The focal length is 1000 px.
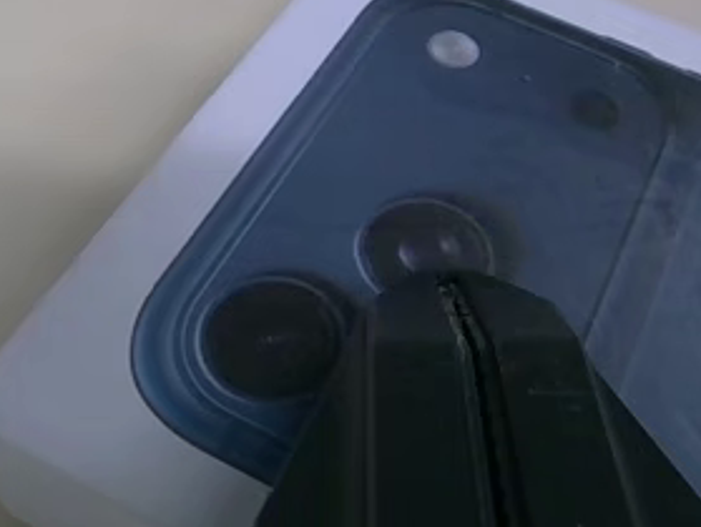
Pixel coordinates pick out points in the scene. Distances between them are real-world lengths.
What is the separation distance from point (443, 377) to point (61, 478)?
0.122ft

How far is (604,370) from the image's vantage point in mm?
101

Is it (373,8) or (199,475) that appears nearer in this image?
(199,475)

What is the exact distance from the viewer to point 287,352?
0.320 feet

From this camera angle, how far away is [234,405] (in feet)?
0.308

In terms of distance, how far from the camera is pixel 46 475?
92 millimetres

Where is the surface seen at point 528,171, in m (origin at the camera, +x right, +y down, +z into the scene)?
(0.020, -0.011, 0.113)

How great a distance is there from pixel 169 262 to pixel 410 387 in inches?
1.33

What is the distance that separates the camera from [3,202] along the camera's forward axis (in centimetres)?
13.0

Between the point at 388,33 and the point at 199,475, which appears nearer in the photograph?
the point at 199,475

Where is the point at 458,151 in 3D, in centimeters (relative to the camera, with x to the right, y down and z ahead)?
(1.2, -1.3, 11.2)

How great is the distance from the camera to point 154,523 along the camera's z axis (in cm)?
8.8

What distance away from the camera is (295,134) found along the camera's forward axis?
0.363 ft

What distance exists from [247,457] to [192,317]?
0.016m

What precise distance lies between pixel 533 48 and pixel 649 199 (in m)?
0.023

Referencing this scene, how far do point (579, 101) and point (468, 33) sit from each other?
0.62 inches

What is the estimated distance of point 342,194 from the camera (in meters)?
0.108

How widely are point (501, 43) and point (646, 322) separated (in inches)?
1.52

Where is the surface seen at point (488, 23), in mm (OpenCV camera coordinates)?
(17, -30, 121)

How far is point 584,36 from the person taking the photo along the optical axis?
124mm
